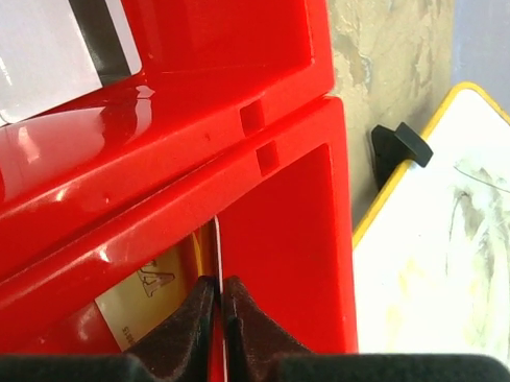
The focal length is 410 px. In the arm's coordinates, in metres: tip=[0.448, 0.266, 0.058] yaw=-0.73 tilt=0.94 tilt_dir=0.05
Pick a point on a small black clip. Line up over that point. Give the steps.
Small black clip: at (404, 144)
Spot straight below the gripper: (158, 261)
Offset right in the image ≈ 0.174 m
Offset up in the image ≈ 0.041 m
Image right, in the arm's axes = (cos(yaw), sin(yaw)) = (cos(-0.73), sin(-0.73)) = (0.745, -0.667)
Image up, in the arm's axes = (-sin(yaw), cos(yaw)) = (0.667, 0.745)
Move = offset right × image right + offset up × image up = 0.174 × (0.745, -0.667) + 0.041 × (0.667, 0.745) = (0.157, -0.086) m
Goal = tip + move = (0.448, 0.266) + (0.157, -0.086) = (0.605, 0.180) m
Length of the move = √(0.157² + (-0.086)²) = 0.179 m
Lined up to begin with (within 0.02 m)? 0.179 ≥ 0.02, so no
